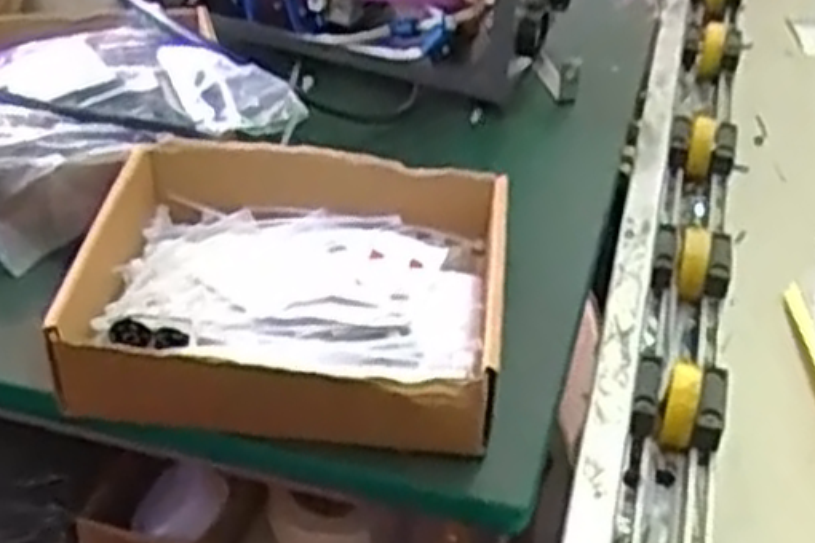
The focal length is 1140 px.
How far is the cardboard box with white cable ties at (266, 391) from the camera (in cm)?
60.3
